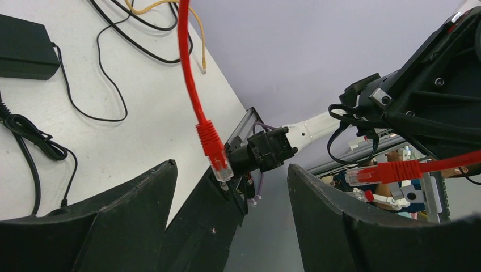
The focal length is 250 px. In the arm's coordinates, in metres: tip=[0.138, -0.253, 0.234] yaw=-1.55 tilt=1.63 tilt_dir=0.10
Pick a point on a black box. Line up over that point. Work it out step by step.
Black box: pixel (29, 60)
Spot straight below the gripper: (52, 246)
Gap right in the image ≈ -0.124 m
Gap up in the image ≈ 0.151 m
Image right, in the arm's axes = (cos(yaw), sin(yaw)) = (cos(-1.55), sin(-1.55)) = (0.021, -1.000)
Image up, in the arm's axes = (-sin(yaw), cos(yaw)) = (1.000, 0.021)
Move = gap right × image right + gap up × image up = -0.124 × (0.021, -1.000) + 0.151 × (1.000, 0.021) = (0.148, 0.127) m
Target = tip + move = (0.138, -0.253) + (0.148, 0.127) = (0.286, -0.126) m
Distance to move = √(0.148² + 0.127²) = 0.195 m
Lined up before moving (within 0.02 m)? 0.195 ≥ 0.02, so no
